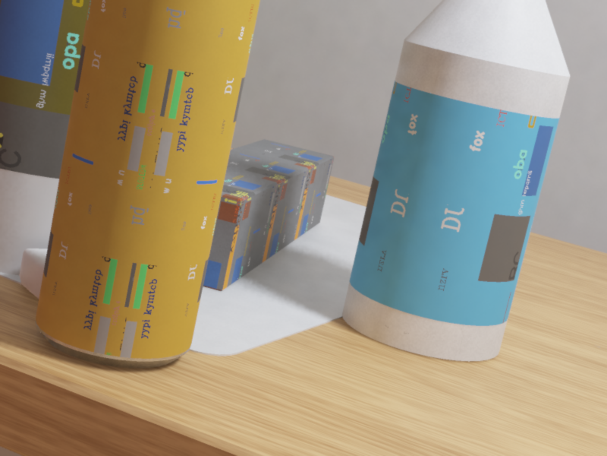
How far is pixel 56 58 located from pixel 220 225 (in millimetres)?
98

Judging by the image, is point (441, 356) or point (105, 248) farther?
point (441, 356)

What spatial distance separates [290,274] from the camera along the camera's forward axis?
21.29 inches

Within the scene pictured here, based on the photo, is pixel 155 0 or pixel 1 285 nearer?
pixel 155 0

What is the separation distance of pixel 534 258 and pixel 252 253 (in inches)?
9.70

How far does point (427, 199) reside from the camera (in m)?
0.450

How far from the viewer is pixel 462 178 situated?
0.446 metres

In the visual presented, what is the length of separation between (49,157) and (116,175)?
9.2 centimetres

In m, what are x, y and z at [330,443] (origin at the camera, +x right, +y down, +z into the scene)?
(0.008, 0.065, 0.353)

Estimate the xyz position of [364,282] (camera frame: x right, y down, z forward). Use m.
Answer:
(0.025, 0.022, 0.472)

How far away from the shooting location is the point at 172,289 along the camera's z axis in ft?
1.223

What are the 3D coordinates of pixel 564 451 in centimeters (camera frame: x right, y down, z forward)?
(8.7, 7.5, 38.9)

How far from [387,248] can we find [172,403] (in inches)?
5.35

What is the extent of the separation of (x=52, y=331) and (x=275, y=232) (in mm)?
200

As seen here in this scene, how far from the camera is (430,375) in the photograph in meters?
0.439

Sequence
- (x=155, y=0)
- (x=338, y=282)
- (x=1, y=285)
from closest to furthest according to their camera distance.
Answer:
(x=155, y=0)
(x=1, y=285)
(x=338, y=282)

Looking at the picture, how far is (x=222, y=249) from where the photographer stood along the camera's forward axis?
1.589ft

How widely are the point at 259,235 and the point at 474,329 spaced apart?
0.116 meters

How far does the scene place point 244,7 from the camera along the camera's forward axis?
0.360 meters

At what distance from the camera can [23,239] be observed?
447 millimetres

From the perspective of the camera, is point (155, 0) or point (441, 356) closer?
point (155, 0)

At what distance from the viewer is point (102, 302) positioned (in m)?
0.367

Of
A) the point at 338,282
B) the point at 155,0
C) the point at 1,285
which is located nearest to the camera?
the point at 155,0
